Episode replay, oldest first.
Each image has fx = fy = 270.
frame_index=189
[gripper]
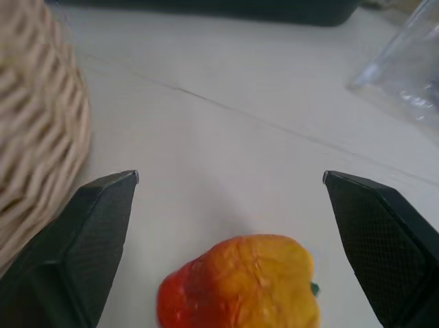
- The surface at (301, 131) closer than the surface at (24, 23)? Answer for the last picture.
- nope
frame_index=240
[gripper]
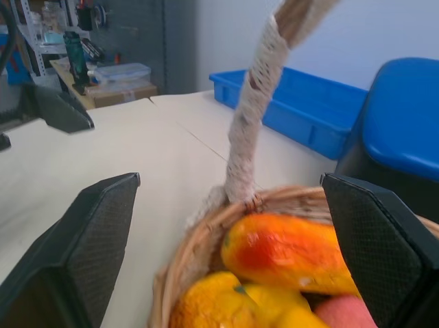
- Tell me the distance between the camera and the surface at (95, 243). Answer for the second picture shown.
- 0.065 m
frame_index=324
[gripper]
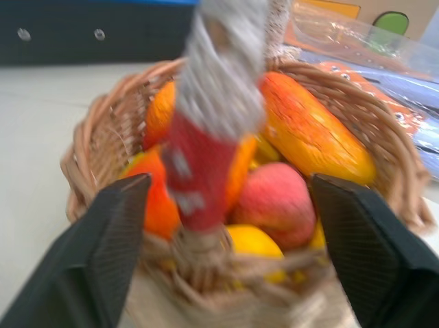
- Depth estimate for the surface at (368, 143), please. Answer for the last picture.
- 0.190 m
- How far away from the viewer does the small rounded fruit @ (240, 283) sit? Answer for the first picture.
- 0.106 m
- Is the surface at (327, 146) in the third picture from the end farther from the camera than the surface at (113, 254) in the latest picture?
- yep
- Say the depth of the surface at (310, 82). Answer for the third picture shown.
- 0.230 m
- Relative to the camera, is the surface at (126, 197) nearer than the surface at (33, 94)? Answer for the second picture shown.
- yep
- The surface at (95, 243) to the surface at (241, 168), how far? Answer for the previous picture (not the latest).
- 0.130 m
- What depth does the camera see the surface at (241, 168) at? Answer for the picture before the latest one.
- 0.185 m
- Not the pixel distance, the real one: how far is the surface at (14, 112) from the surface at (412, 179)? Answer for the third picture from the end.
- 0.245 m
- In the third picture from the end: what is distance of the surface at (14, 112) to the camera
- 0.097 m
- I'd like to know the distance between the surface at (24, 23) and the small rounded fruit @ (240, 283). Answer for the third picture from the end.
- 0.130 m
